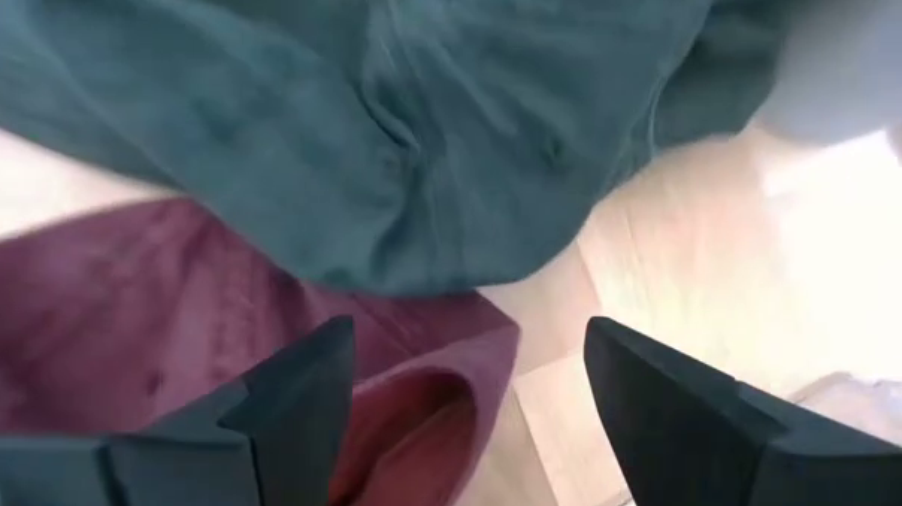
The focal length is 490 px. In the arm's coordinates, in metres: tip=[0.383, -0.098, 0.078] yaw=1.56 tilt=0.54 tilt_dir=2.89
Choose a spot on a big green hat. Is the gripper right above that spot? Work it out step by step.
Big green hat: at (393, 135)
Where the gripper would land: (428, 347)
Error right in the picture: about -0.015 m
Error up in the picture: about 0.068 m
Picture right, in the arm's axes = (cos(yaw), sin(yaw)) = (cos(1.56), sin(1.56)) = (0.011, 1.000)
Picture up, in the arm's axes = (-sin(yaw), cos(yaw)) = (-1.000, 0.011)
Move = error right * picture right + error up * picture up = -0.015 * (0.011, 1.000) + 0.068 * (-1.000, 0.011) = (-0.068, -0.014) m
Goal = tip + move = (0.383, -0.098) + (-0.068, -0.014) = (0.315, -0.112) m
Length of the move = sqrt((-0.068)^2 + (-0.014)^2) = 0.069 m
Lined up (within 0.02 m)? 0.069 >= 0.02, so no
